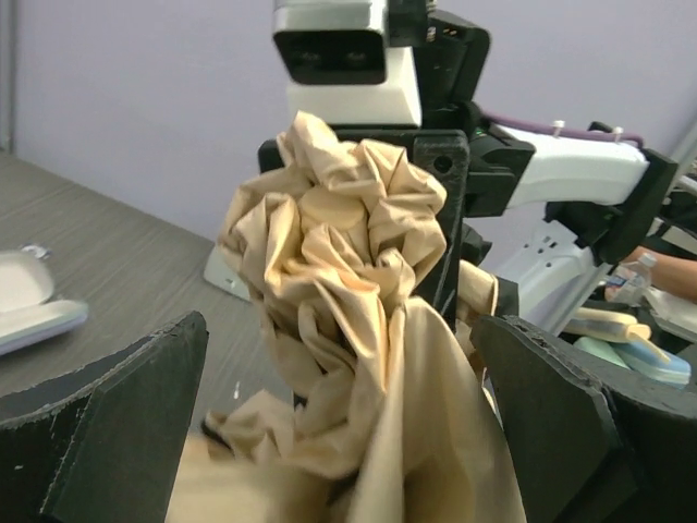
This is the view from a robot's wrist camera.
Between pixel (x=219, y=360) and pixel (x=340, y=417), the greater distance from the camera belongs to pixel (x=219, y=360).
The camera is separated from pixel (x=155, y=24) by 71.6 centimeters.
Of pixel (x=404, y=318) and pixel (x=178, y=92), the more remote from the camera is pixel (x=178, y=92).
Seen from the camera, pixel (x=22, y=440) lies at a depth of 6.5 centimeters.
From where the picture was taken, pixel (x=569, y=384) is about 9.1 centimeters away.
